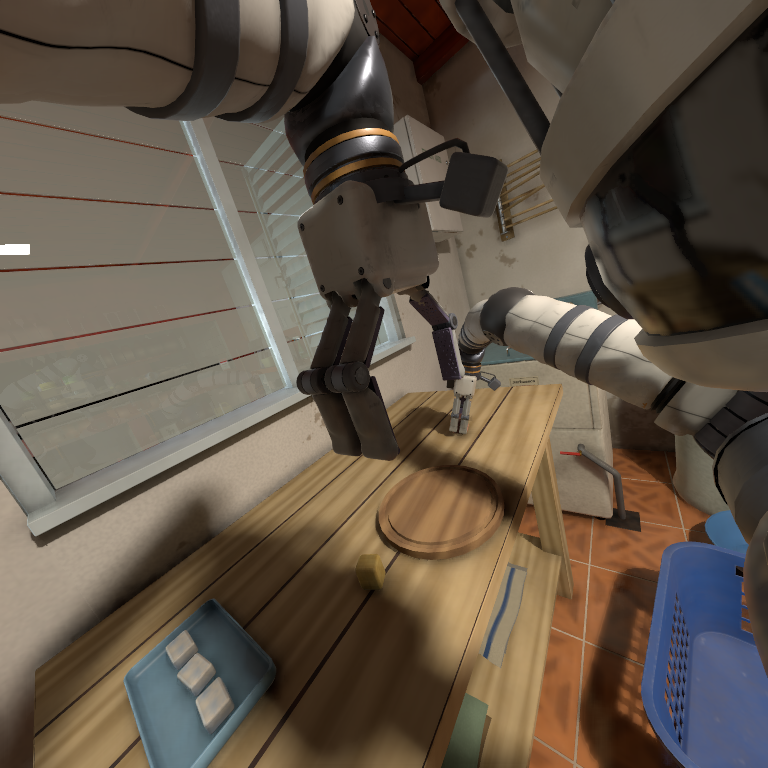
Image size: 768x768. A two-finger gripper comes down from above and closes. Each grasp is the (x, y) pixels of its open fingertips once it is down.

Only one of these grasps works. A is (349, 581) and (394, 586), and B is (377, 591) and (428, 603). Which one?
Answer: A

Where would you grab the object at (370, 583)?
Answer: [[357, 596], [385, 560]]

